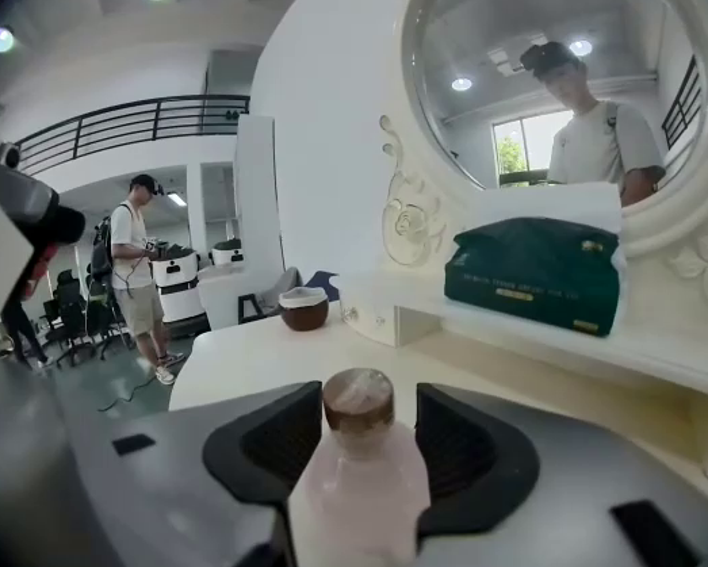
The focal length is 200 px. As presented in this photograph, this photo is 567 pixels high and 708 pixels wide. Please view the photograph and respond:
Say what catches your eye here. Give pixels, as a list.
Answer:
- brown cap (359, 399)

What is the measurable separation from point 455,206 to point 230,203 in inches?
134.56

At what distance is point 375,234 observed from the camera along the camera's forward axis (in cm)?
45.4

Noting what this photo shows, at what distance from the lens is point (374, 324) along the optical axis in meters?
0.304

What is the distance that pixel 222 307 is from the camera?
1.266 m

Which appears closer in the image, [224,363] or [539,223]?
[539,223]

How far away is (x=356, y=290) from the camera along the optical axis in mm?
322

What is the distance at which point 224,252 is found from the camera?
2.262 m

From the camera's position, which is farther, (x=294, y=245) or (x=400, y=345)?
(x=294, y=245)

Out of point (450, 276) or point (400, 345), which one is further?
point (400, 345)

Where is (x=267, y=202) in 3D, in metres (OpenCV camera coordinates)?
(-0.607, -0.557, 1.321)

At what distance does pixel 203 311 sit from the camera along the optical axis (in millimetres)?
2202

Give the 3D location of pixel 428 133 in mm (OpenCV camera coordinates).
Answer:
(117, -244, 272)

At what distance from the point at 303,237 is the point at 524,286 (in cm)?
94.1

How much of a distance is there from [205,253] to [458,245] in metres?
3.383

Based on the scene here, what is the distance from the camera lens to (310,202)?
80.0 cm

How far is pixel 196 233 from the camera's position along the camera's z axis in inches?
102.15

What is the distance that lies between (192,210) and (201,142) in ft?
3.451
